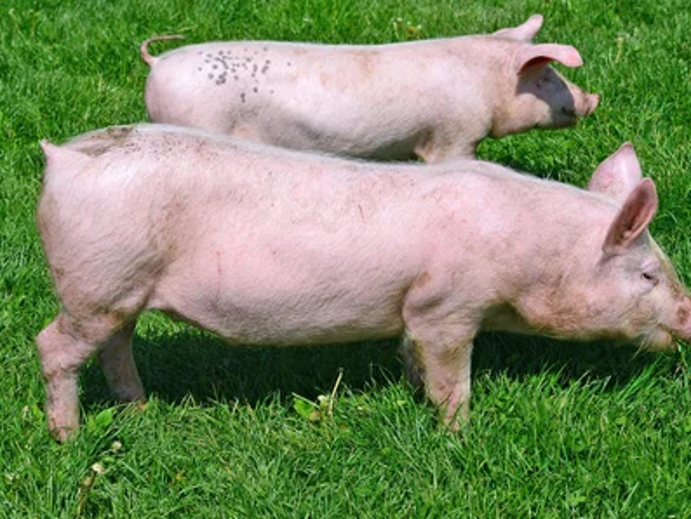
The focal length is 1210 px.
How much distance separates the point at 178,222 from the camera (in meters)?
3.35

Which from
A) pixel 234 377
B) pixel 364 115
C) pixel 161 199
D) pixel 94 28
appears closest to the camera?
pixel 161 199

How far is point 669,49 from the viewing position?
656 centimetres

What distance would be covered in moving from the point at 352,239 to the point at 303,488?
72 centimetres

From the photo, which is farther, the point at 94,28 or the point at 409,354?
the point at 94,28

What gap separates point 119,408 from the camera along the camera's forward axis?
3.82 meters

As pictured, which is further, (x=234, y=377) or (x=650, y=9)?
(x=650, y=9)

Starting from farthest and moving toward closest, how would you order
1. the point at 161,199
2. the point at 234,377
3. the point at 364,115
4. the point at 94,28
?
the point at 94,28
the point at 364,115
the point at 234,377
the point at 161,199

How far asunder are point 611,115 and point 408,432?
2.74 m

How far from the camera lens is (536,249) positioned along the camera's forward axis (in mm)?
3504

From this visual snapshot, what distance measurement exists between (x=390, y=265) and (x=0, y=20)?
14.7 ft

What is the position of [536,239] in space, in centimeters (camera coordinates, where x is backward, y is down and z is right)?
(-350, -6, 56)

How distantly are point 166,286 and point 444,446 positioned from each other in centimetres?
92

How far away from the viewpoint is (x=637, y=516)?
124 inches

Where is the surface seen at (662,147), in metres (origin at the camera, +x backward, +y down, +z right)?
(-5.34, -0.50, 1.41)

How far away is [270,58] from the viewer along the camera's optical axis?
4.79m

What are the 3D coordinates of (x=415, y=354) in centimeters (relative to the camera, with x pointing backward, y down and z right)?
(-365, 29, 21)

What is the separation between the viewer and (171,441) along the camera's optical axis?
3634 millimetres

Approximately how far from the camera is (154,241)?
332cm

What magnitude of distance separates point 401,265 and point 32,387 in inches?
49.9

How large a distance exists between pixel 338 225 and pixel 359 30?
12.0ft

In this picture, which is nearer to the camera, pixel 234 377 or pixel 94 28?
pixel 234 377

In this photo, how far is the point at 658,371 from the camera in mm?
3822
